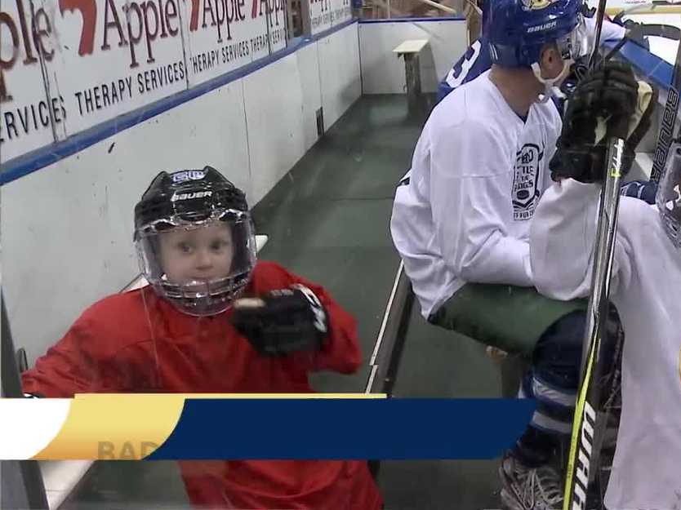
What's the range from the camera to the black hockey glove at x=584, y=119?
(a) 76 centimetres
(b) 197 centimetres
(c) 122 centimetres
(b)
How far back from the lens is the point at x=318, y=361?
(a) 124 centimetres
(b) 226 centimetres
(b)
What's the camera's distance to the point at x=637, y=334?
(a) 101 centimetres
(b) 1021 centimetres
(c) 472 centimetres
(d) 218 centimetres
(d)
Please report the distance between the lens and the point at x=484, y=77.
(a) 237 centimetres
(b) 463 centimetres
(a)
Depth to the point at x=580, y=1, please.
(a) 229 centimetres
(b) 359 centimetres
(c) 880 centimetres
(d) 562 centimetres
(a)
dist the black hockey glove at x=584, y=119 to the point at x=318, y=361?
(a) 20 centimetres
(b) 39 centimetres
(c) 73 centimetres
(c)
